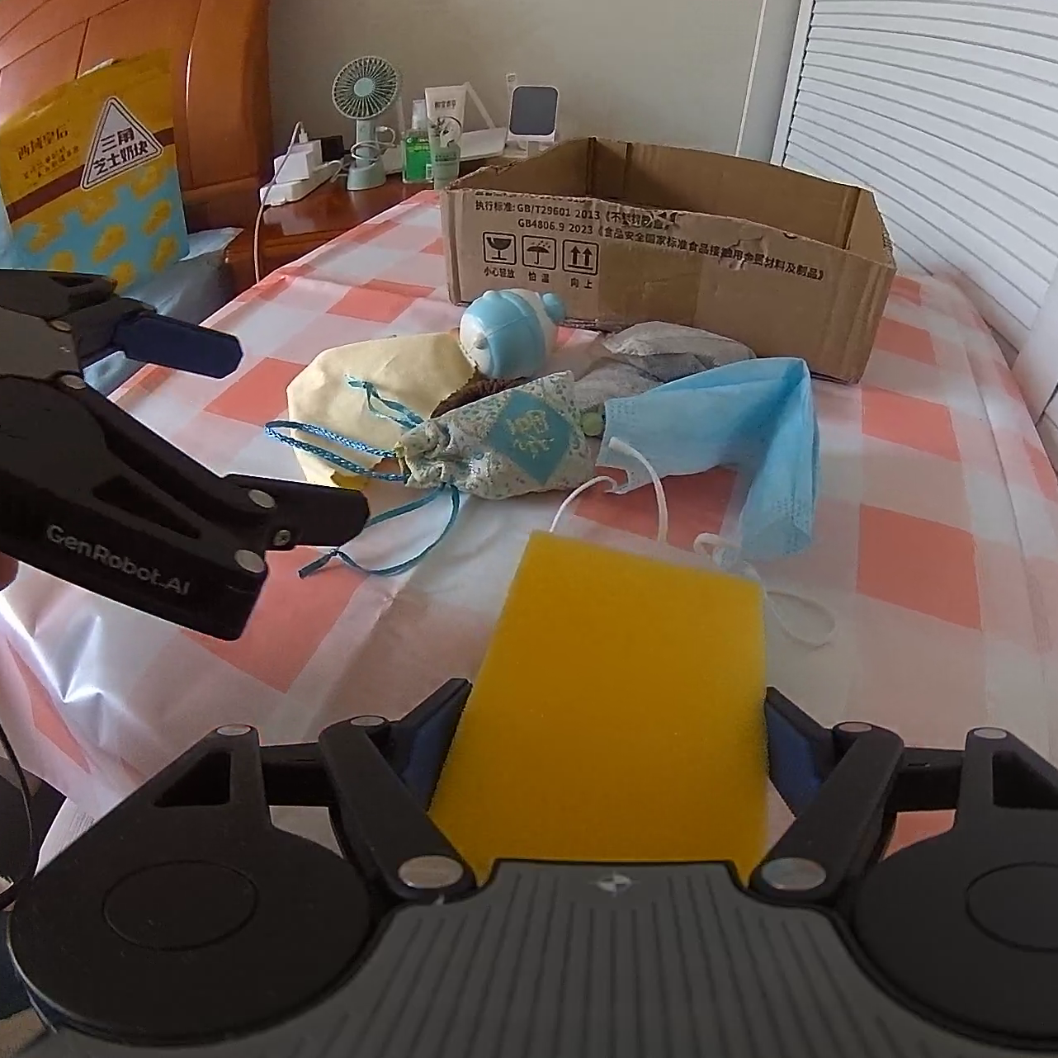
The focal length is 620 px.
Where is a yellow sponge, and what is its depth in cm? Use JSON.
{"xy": [627, 687], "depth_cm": 12.9}
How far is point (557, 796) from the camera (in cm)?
10.9
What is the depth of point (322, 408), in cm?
25.5
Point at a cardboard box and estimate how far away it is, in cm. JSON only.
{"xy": [668, 249], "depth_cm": 28.5}
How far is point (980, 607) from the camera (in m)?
0.212
